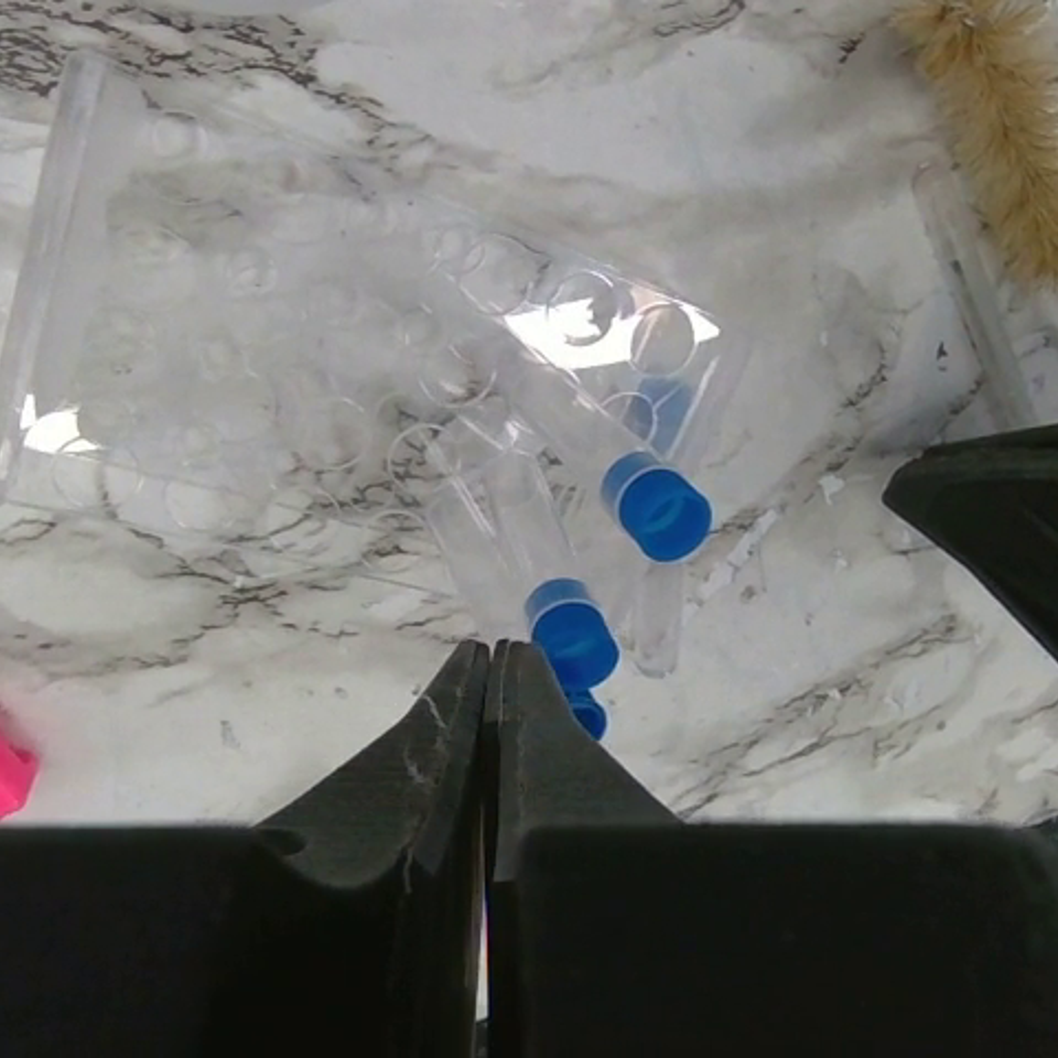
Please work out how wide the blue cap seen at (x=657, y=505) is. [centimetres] The width across the blue cap seen at (x=657, y=505) works out to 1.2 centimetres.
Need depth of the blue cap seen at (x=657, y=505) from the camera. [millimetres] The camera is separated from the blue cap seen at (x=657, y=505) by 147 millimetres.
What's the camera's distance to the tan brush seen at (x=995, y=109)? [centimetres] The tan brush seen at (x=995, y=109) sits 22.0 centimetres from the camera.
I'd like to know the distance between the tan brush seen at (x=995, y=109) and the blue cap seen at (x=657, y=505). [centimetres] The tan brush seen at (x=995, y=109) and the blue cap seen at (x=657, y=505) sit about 14.9 centimetres from each other.
